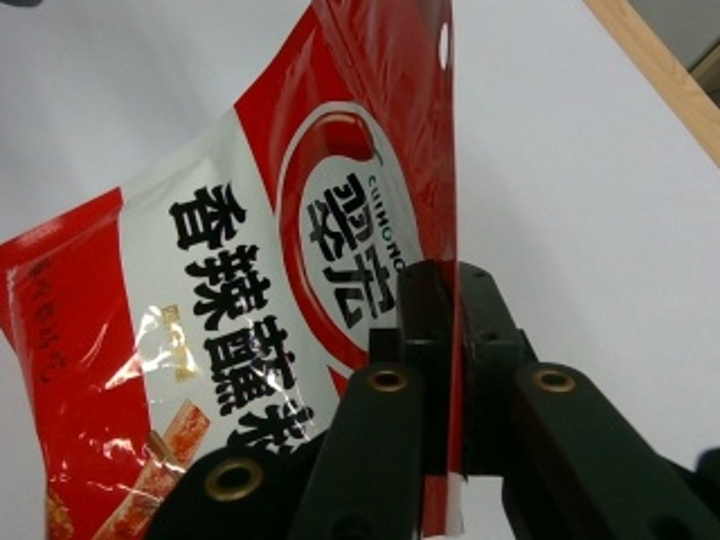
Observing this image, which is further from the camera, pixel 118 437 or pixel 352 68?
pixel 118 437

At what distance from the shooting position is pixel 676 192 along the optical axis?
30.8cm

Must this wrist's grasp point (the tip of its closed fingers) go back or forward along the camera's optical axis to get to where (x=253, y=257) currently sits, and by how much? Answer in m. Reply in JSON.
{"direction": "forward", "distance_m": 0.062}

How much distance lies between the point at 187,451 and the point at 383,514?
0.434 ft

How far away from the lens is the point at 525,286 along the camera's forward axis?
0.254m

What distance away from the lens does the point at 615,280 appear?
268mm

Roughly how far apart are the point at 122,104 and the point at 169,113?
2.2 centimetres

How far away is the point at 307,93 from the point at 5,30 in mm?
196

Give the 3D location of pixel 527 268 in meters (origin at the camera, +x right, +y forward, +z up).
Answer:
(0.091, 0.259, 0.001)

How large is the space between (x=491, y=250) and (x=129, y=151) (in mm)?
187

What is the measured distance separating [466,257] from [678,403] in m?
0.135

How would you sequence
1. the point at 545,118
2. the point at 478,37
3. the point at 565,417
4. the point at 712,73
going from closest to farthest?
the point at 565,417
the point at 545,118
the point at 478,37
the point at 712,73

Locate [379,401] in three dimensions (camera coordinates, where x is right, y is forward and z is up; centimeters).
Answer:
(0.3, 6.7, -1.8)

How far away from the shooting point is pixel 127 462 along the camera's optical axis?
166mm

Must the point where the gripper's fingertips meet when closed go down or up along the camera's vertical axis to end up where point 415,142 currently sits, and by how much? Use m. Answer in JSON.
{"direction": "up", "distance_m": 0.033}

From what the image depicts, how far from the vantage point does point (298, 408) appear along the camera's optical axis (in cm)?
15.7

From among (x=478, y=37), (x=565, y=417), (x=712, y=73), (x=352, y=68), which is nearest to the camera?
(x=565, y=417)

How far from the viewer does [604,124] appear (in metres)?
0.321

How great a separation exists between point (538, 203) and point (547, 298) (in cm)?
6.0

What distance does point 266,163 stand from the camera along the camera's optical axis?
0.176 m

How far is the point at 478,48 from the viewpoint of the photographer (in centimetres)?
32.6

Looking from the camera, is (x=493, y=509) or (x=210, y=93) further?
(x=210, y=93)

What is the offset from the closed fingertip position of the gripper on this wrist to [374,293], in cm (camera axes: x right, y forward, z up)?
(-1.3, 2.8, 0.0)

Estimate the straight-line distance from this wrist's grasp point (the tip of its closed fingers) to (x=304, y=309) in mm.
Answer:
65

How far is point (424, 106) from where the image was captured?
94mm

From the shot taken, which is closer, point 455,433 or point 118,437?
point 455,433

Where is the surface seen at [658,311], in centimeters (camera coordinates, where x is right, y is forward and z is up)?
(17.0, 26.5, -2.4)
